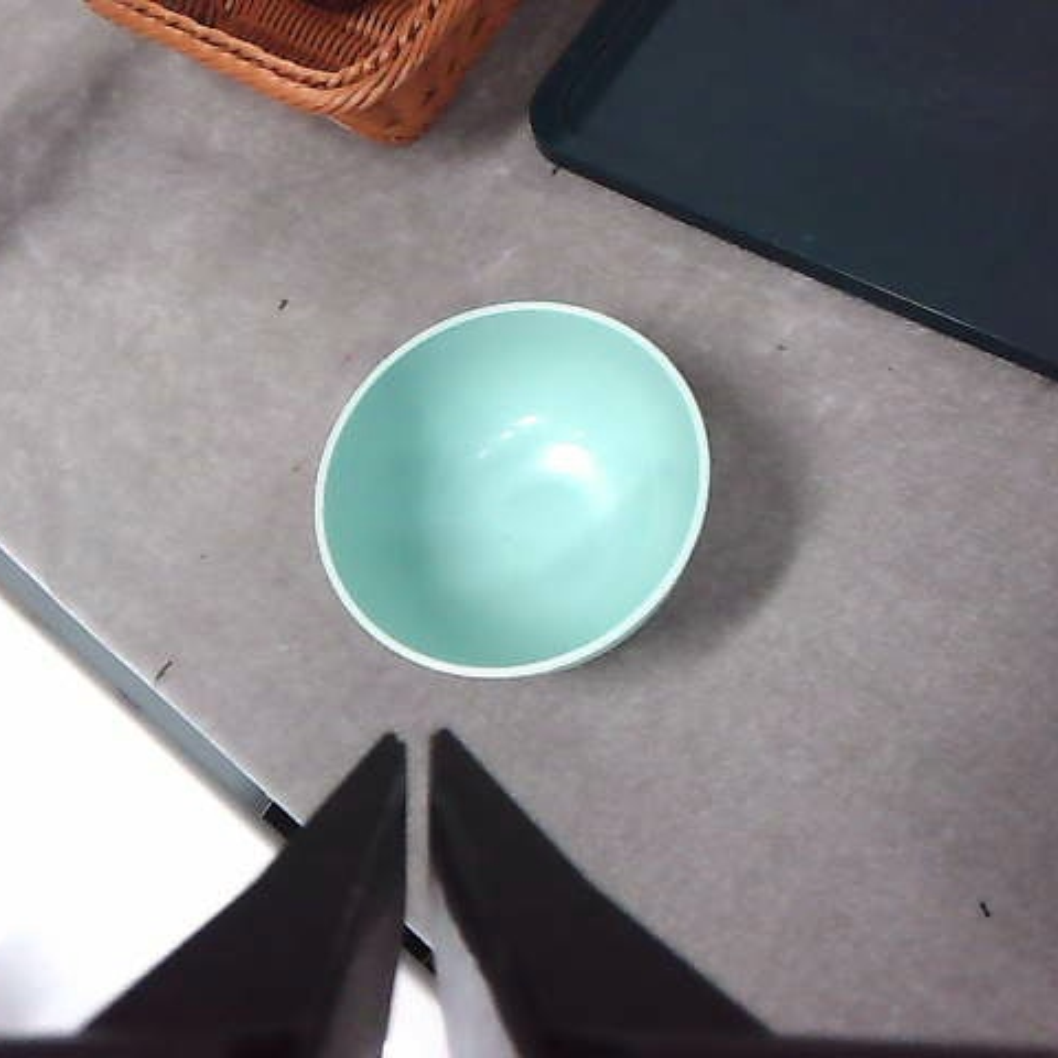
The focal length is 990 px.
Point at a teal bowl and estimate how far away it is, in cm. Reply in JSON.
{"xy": [514, 474], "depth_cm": 34.4}
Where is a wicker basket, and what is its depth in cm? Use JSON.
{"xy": [382, 65], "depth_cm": 36.0}
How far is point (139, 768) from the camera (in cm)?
36.4
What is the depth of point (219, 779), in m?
0.354
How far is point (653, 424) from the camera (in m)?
0.300
